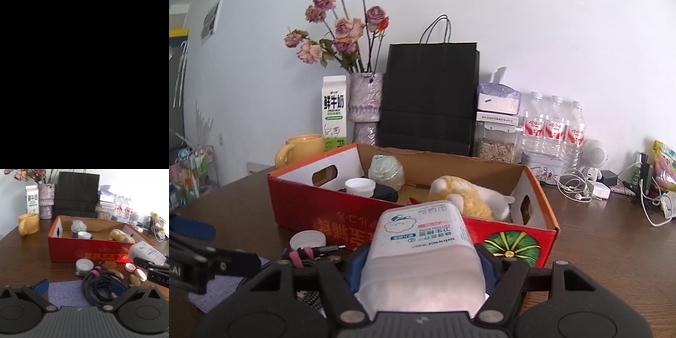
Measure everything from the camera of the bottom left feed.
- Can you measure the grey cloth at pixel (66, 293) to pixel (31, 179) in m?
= 0.771
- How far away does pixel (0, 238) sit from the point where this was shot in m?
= 0.685
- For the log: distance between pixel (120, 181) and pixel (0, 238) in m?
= 1.188
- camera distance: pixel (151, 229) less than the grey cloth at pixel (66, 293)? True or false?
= False
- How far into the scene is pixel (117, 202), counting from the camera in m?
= 0.625
